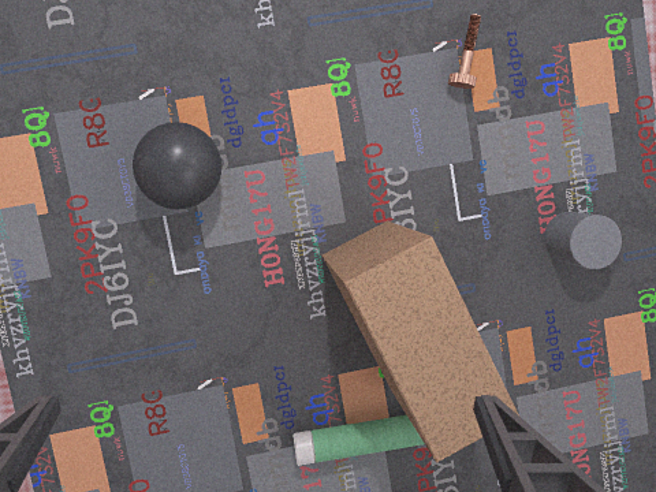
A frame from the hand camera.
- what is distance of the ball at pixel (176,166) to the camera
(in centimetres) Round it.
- 25 cm.
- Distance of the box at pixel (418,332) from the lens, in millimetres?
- 233 mm.
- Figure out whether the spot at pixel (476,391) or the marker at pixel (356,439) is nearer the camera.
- The spot at pixel (476,391).
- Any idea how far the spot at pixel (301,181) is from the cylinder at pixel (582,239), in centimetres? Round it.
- 15 cm.
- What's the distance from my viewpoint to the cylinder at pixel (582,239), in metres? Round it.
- 0.29 m.
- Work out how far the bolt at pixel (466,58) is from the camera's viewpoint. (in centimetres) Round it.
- 29 cm.
